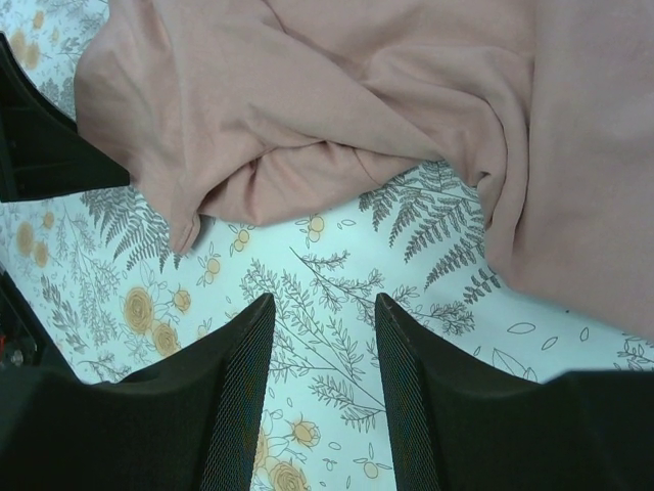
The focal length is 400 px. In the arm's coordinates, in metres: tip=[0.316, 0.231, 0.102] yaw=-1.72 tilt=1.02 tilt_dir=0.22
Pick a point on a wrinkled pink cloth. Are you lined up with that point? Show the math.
Wrinkled pink cloth: at (255, 112)
Spot straight below the gripper: (404, 291)
Gap right in the image: about -0.075 m
Gap up in the image: about 0.103 m
Image right, in the arm's axes = (cos(yaw), sin(yaw)) = (cos(-1.72), sin(-1.72)) = (-0.149, -0.989)
Image up, in the arm's axes = (-sin(yaw), cos(yaw)) = (0.989, -0.149)
Move = gap right * image right + gap up * image up = -0.075 * (-0.149, -0.989) + 0.103 * (0.989, -0.149) = (0.113, 0.059) m
Goal = tip + move = (0.316, 0.231) + (0.113, 0.059) = (0.429, 0.290) m
Distance to move = sqrt(0.113^2 + 0.059^2) = 0.127 m
Lined up (within 0.02 m)? 0.127 >= 0.02, so no
